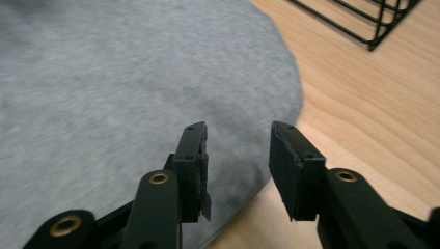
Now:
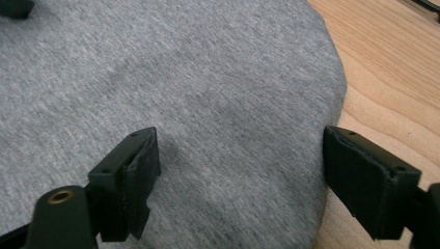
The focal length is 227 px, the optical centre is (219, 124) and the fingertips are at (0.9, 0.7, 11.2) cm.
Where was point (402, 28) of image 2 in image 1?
[345, 52]
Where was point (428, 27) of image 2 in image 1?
[362, 53]
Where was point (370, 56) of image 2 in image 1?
[325, 68]
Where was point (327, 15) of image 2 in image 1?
[294, 41]
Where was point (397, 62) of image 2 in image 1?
[343, 73]
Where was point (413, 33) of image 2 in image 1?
[353, 56]
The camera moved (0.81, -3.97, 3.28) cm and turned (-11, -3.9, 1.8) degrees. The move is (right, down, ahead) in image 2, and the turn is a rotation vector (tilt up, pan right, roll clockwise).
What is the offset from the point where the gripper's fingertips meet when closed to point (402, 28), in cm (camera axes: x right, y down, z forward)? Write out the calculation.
Same point in image 1: (345, 52)
Lens distortion: small
With the camera's turn undone = (345, 52) rotated by (11, 3.9, -1.8) degrees = (375, -9)
Disparity in y = -9 - 28 = -37 px
Pixels from centre = -9 - 124 = -133 px
Depth = (focal length · move down - pixels from centre · move ahead) / disparity = (227 · (-3.97) - (-133) · 3.28) / (-37) = (-901.19 - (-436.24)) / (-37) = -464.95 / (-37) = 12.6 cm
Right of the camera ≈ 10.3 cm
Down from the camera ≈ -5.4 cm
Offset = (right, down, depth) - fingertips = (10.3, -5.4, 12.6) - (0.9, 0.7, 11.2) = (9.4, -6.1, 1.4) cm
Between the fingers? no
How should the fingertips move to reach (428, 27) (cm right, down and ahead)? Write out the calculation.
Same point in image 1: (362, 53)
Lens distortion: small
With the camera's turn undone = (362, 53) rotated by (11, 3.9, -1.8) degrees = (396, -9)
Disparity in y = -9 - 27 = -36 px
Pixels from centre = -9 - 124 = -133 px
Depth = (focal length · move down - pixels from centre · move ahead) / disparity = (227 · (-3.97) - (-133) · 3.28) / (-36) = (-901.19 - (-436.24)) / (-36) = -464.95 / (-36) = 12.9 cm
Right of the camera ≈ 12.0 cm
Down from the camera ≈ -5.6 cm
Offset = (right, down, depth) - fingertips = (12.0, -5.6, 12.9) - (0.9, 0.7, 11.2) = (11.1, -6.3, 1.7) cm
Between the fingers? no
